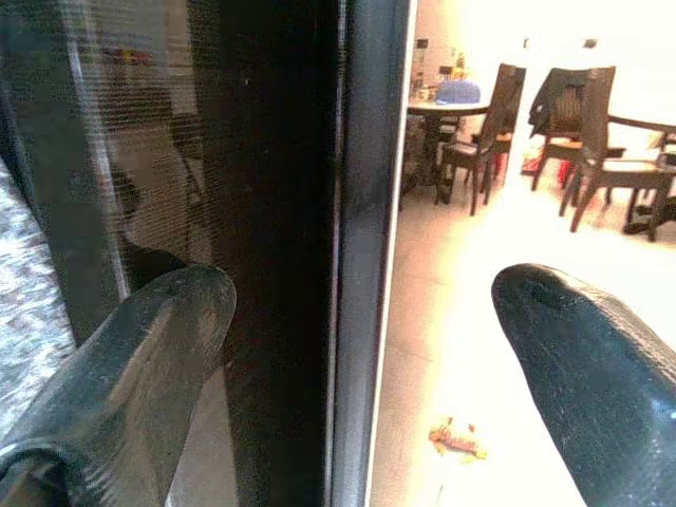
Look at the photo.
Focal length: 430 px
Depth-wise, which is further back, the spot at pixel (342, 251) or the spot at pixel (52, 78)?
the spot at pixel (342, 251)

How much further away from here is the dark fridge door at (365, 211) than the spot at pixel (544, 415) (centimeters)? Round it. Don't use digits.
six centimetres

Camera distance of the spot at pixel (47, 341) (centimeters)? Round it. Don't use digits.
ten centimetres

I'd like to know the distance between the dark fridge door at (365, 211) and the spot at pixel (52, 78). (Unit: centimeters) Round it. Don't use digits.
nine centimetres

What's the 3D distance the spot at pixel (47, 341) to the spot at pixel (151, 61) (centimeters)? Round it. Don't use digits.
seven centimetres

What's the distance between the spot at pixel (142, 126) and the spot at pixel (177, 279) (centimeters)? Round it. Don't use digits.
three centimetres

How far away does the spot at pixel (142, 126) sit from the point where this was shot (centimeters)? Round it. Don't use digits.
eight centimetres

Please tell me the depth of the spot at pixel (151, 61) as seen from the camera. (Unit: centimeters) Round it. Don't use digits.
eight centimetres

